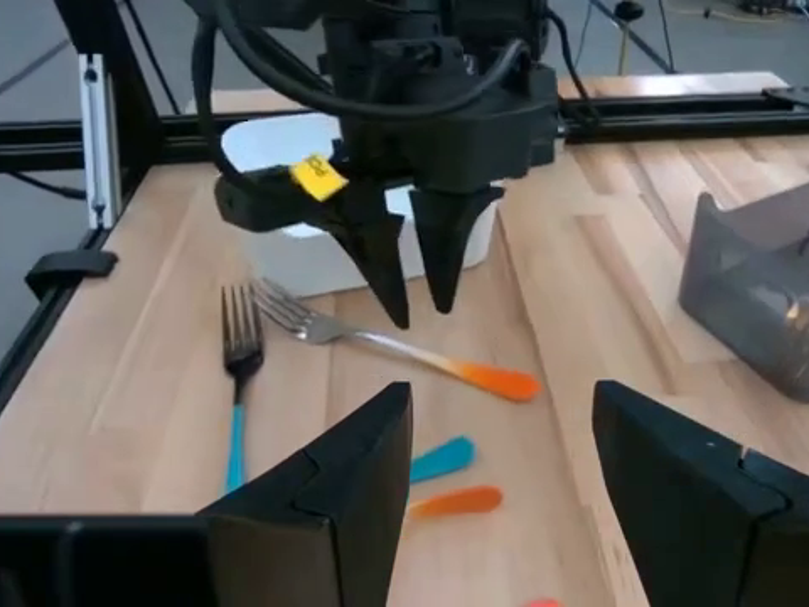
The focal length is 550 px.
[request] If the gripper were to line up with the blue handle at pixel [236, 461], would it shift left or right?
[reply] Left, no doubt.
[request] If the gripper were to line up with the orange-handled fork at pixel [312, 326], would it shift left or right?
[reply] Left, no doubt.
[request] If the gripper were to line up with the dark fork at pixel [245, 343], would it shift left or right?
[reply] Left, no doubt.
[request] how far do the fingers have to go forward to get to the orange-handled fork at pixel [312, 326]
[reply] About 251 mm along the axis.
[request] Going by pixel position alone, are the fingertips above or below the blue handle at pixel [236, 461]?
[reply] The fingertips appear above the blue handle at pixel [236, 461] in the photo.
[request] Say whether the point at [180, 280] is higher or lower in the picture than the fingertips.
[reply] The point at [180, 280] is higher in the picture.
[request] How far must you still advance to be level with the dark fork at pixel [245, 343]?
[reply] Looks like 235 mm.
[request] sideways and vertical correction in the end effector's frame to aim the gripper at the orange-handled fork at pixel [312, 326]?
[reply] Move 112 mm to the left and 89 mm down.
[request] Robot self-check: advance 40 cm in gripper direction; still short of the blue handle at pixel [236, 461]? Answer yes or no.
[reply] no
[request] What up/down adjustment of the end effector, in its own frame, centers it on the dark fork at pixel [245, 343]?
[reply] The up/down move of the end effector in its own frame that lines it up with the dark fork at pixel [245, 343] is 95 mm down.
